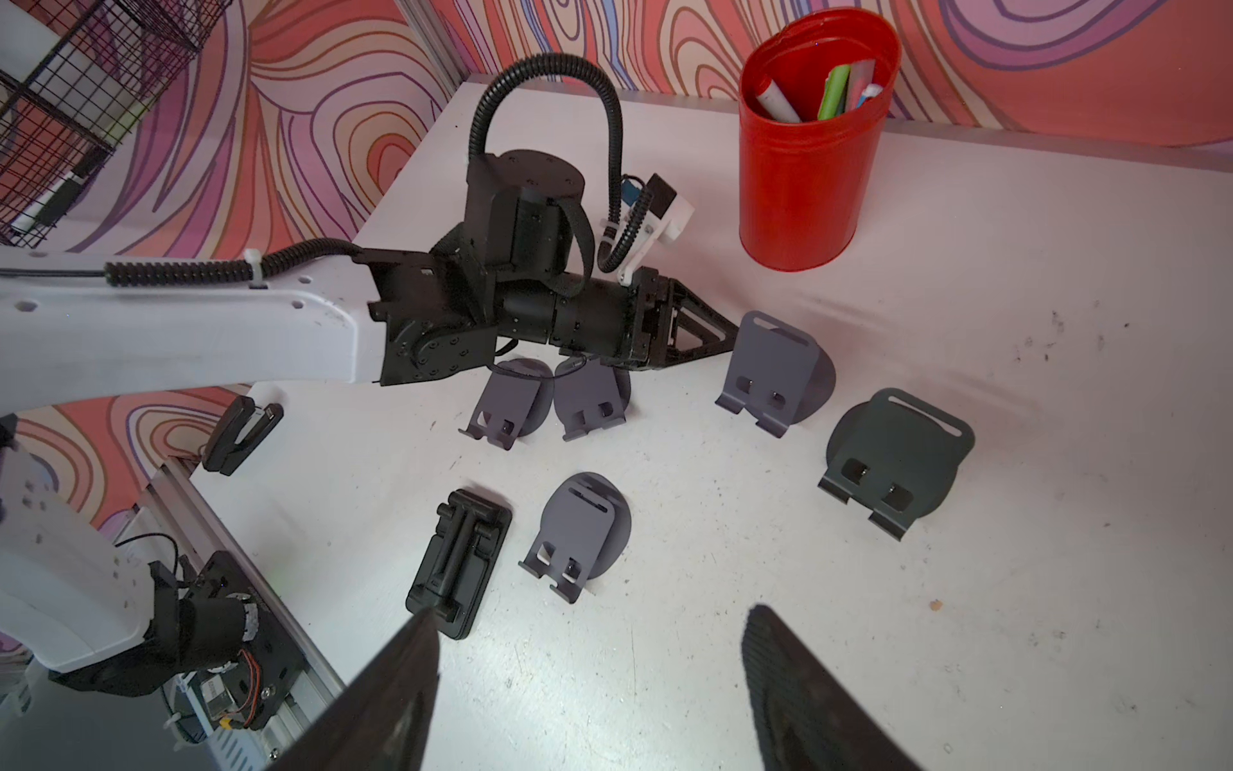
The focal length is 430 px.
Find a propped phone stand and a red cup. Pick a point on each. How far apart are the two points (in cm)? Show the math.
Propped phone stand: at (776, 365), depth ≈ 32.9 cm
Red cup: at (811, 167), depth ≈ 31.9 cm
Difference in the image plane ≈ 13.8 cm
Depth difference = 32.9 - 31.9 = 1.0 cm
Total distance = √(difference in the image plane² + depth difference²) = √(13.8² + 1.0²) = 13.8 cm
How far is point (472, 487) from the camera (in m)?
0.449
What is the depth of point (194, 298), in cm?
21.1
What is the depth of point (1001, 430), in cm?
32.3
